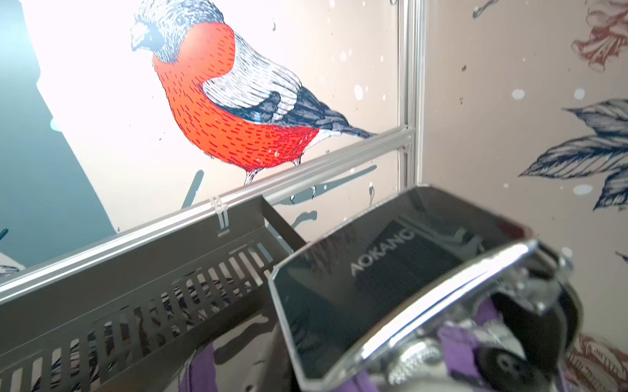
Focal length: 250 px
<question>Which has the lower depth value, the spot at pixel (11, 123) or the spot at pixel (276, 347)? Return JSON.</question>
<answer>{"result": "spot at pixel (276, 347)"}</answer>
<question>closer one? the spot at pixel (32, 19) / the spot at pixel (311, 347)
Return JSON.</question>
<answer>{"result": "spot at pixel (311, 347)"}</answer>
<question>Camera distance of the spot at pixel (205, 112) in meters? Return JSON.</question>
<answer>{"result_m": 0.337}</answer>
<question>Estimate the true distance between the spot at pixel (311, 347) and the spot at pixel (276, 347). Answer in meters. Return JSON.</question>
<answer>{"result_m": 0.016}</answer>
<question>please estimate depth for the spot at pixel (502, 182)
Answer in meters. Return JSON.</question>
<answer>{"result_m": 0.478}</answer>
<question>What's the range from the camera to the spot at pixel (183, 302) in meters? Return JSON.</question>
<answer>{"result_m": 0.288}</answer>
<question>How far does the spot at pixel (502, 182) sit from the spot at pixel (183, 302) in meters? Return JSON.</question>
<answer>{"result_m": 0.554}</answer>
